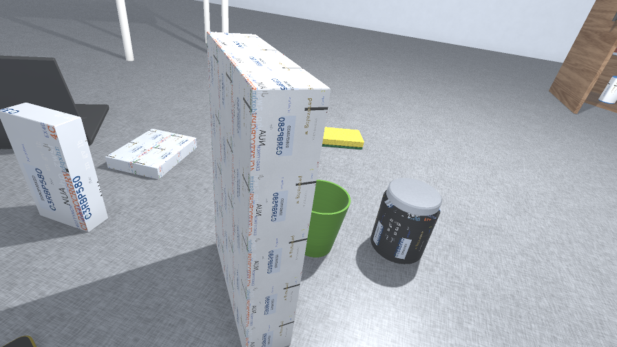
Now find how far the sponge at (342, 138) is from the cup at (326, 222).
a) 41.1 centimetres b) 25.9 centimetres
a
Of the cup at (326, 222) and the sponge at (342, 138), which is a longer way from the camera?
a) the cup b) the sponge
b
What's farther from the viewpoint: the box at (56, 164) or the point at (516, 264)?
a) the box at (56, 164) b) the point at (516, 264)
b
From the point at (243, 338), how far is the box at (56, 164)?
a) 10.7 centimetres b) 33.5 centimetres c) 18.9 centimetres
b
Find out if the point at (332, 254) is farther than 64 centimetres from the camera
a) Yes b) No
b
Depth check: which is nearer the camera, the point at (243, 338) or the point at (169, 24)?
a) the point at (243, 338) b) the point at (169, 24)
a
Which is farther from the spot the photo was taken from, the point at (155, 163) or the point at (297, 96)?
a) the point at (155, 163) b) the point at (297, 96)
a
